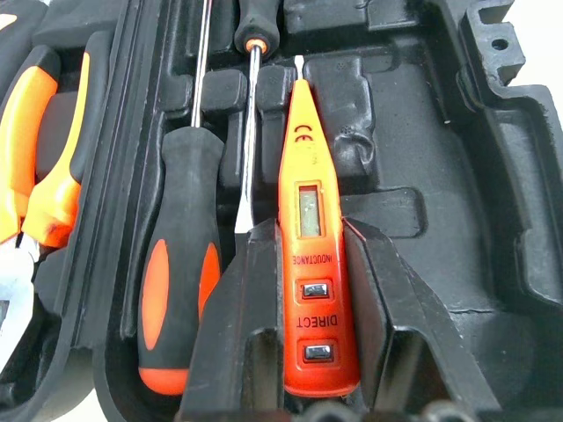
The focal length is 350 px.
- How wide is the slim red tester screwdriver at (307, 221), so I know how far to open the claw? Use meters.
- approx. 0.016 meters
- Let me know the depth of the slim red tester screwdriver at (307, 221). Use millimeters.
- approx. 89 millimeters
